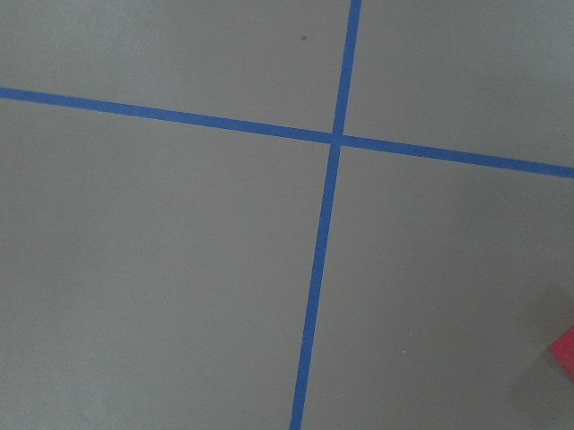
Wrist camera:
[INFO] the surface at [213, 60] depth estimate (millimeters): 391
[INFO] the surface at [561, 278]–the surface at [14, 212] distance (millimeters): 505
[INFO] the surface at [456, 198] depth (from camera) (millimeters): 379
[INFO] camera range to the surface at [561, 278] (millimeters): 373
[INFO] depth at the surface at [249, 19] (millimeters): 392
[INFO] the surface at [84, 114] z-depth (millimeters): 391
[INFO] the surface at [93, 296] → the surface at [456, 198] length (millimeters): 343
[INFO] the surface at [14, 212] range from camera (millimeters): 388
